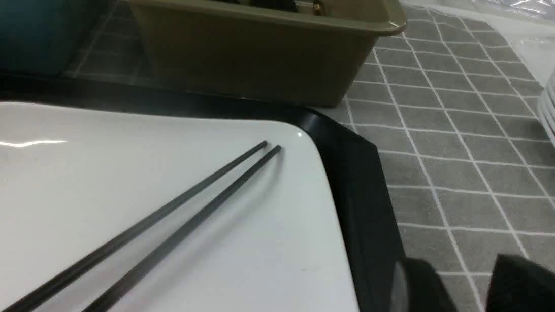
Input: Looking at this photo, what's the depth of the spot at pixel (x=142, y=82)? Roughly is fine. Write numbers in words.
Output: Forty centimetres.
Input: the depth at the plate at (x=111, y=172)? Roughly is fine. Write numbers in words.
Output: Thirty centimetres.
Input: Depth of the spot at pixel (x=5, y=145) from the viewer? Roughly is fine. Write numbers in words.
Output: Thirty centimetres.
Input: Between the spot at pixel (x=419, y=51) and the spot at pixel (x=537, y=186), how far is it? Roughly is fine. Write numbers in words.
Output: Twenty-two centimetres.
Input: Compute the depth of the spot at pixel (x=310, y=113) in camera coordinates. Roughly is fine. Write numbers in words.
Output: Thirty-seven centimetres.
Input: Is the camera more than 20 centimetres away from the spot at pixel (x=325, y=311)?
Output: Yes.
